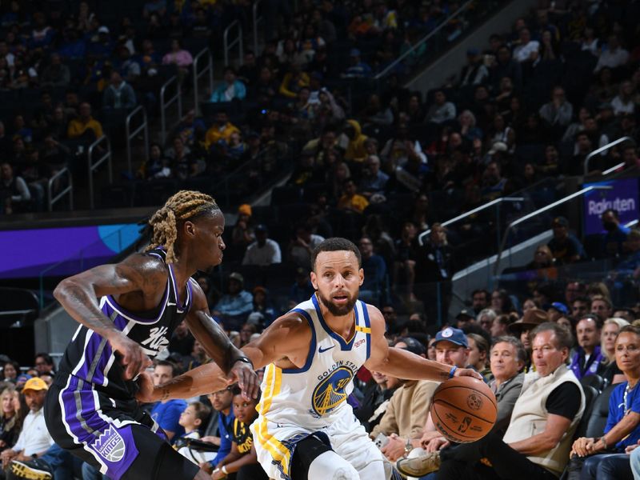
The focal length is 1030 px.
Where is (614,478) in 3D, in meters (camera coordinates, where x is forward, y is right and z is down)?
(6.73, 1.91, 1.55)

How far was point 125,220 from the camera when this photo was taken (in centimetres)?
1697

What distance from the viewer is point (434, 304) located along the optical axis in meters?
12.0

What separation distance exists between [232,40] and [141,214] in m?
6.25

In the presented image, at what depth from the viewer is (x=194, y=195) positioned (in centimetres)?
518

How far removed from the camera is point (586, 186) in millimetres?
13562

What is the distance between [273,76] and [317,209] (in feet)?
17.4

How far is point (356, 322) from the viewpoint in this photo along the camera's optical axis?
5.84m

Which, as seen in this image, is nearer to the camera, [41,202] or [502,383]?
[502,383]

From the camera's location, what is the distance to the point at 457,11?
19.5 metres

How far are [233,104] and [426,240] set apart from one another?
22.8 feet

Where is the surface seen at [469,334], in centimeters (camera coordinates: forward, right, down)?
(870, 125, 80)

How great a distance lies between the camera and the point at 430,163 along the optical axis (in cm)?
1593

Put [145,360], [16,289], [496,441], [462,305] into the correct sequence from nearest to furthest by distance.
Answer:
[145,360], [496,441], [462,305], [16,289]

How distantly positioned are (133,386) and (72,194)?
13975 millimetres

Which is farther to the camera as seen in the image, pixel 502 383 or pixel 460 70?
pixel 460 70

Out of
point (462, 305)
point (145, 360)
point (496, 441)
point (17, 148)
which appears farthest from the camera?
point (17, 148)

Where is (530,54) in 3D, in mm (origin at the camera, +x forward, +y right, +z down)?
(17109, 3488, -3064)

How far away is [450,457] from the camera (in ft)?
24.4

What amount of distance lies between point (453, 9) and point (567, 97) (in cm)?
432

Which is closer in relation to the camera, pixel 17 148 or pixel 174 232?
pixel 174 232

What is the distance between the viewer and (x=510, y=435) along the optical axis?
299 inches

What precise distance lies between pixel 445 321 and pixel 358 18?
9675 mm
